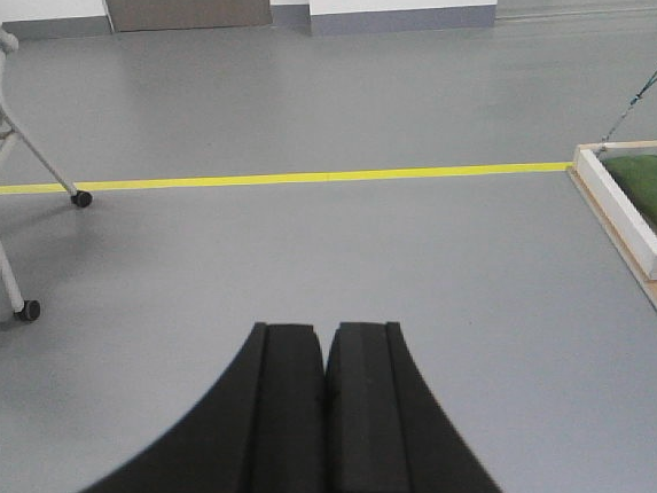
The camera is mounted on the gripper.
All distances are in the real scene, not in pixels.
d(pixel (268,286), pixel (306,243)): 0.2 m
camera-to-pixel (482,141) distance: 2.0 m
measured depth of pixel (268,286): 1.5 m
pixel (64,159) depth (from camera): 2.1 m
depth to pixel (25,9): 3.2 m
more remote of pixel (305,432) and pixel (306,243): pixel (306,243)
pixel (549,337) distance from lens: 1.3 m
